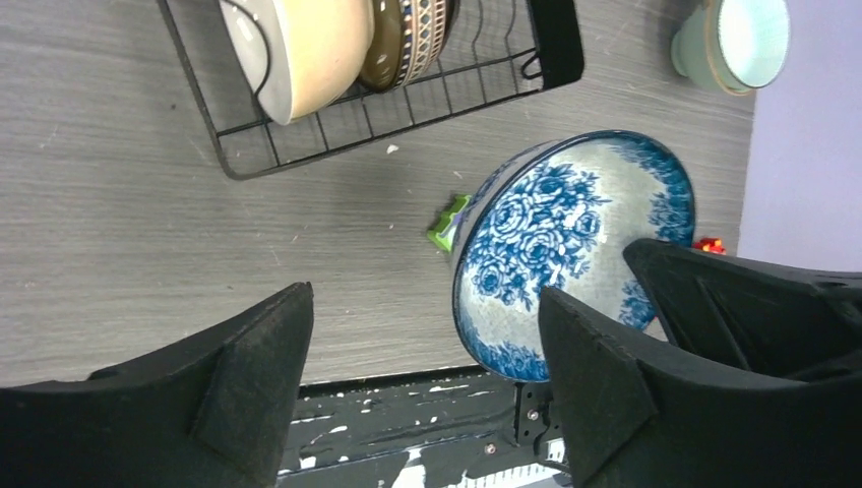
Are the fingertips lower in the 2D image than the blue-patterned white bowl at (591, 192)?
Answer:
Yes.
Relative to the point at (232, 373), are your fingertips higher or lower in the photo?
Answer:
In the photo, the fingertips appear higher than the point at (232, 373).
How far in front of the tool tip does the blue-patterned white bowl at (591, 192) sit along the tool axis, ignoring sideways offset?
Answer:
Approximately 3.1 in.
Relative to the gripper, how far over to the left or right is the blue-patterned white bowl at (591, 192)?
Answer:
3.2 in to the right, more or less.
